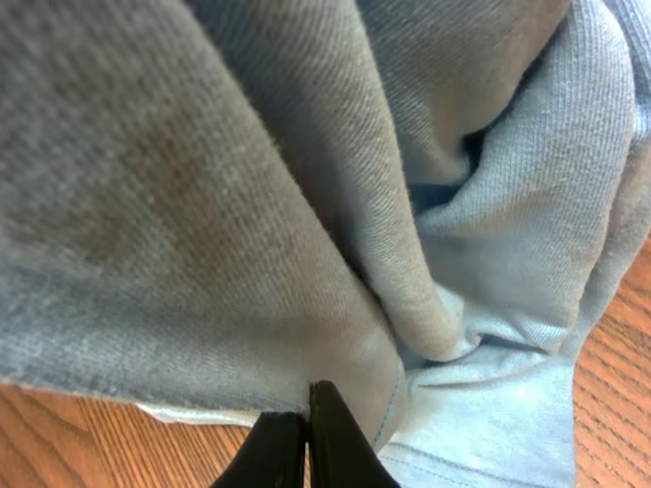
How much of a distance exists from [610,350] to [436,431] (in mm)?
87

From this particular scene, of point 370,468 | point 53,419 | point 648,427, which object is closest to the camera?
point 370,468

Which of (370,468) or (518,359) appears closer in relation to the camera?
(370,468)

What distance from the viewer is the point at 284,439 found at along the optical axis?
0.215 feet

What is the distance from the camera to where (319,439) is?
0.218 ft

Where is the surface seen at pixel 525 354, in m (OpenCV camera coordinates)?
(0.087, 0.048, 0.196)

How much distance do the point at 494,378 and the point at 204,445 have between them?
0.476 ft

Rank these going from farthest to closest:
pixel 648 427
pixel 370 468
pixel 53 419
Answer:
pixel 53 419
pixel 648 427
pixel 370 468

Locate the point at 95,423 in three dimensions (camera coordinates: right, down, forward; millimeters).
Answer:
(-127, 100, 237)

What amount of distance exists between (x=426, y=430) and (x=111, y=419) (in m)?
0.167

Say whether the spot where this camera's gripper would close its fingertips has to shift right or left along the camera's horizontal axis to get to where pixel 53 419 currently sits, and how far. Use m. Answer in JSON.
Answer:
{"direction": "left", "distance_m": 0.151}

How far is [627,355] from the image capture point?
0.202 meters

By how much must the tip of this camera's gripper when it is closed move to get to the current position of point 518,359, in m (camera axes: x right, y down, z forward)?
(0.089, 0.017, 0.102)

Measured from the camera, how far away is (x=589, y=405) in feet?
0.641

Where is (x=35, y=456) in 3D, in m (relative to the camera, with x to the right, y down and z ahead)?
(-0.161, 0.118, 0.236)

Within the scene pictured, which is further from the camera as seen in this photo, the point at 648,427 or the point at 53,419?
the point at 53,419

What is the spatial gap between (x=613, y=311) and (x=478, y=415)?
8.1 cm

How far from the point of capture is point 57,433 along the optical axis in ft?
0.784

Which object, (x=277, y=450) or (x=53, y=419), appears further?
(x=53, y=419)

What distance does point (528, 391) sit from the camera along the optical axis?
0.659 feet

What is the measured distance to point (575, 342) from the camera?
7.75 inches

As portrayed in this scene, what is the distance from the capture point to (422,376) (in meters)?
0.207

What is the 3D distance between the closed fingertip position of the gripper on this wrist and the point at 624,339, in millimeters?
178

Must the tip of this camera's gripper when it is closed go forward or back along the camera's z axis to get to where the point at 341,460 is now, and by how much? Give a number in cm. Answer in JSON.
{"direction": "back", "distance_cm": 3.5}

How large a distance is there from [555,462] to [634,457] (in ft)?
0.099

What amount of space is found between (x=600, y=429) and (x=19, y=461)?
0.294 metres

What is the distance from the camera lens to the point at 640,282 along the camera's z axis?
0.215m
